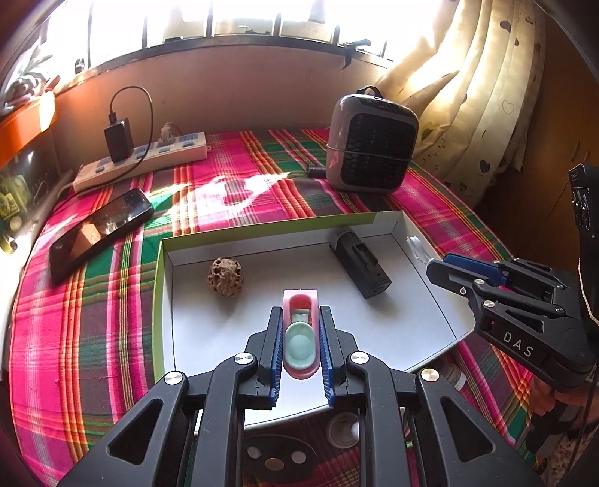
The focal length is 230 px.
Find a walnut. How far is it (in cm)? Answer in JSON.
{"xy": [225, 277], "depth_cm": 15.8}
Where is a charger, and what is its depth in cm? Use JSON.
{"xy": [117, 141], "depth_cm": 24.6}
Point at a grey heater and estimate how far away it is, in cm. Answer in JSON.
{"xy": [370, 146], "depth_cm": 24.8}
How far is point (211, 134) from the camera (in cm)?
41.6
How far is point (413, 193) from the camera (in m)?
0.340
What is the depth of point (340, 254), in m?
0.211
